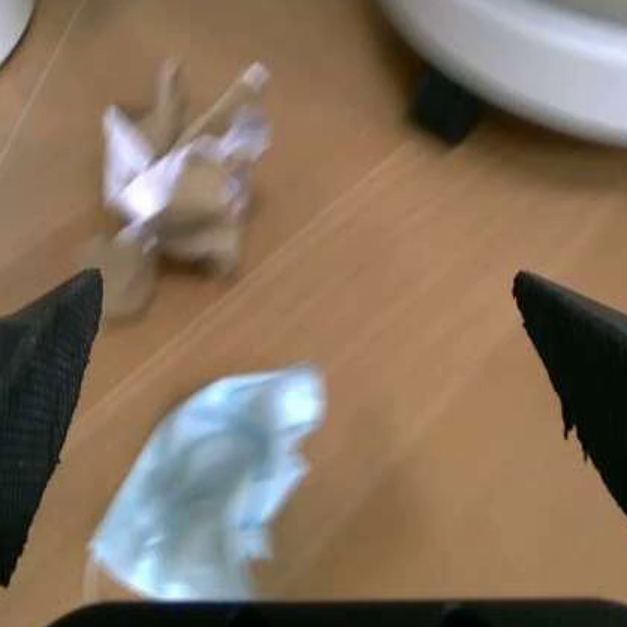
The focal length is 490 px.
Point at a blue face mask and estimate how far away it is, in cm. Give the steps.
Pixel: (210, 488)
Opposite edges: (144, 447), (283, 506)
Size in the image = √((283 - 144)² + (506 - 447)²) = 151 px
Physical size ≈ 9.7 cm
Depth = focal length · physical size / size in the image = 490 · 9.7 / 151 = 31.5 cm
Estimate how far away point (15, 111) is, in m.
0.537
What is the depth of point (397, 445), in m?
0.323
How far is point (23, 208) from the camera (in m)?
0.464
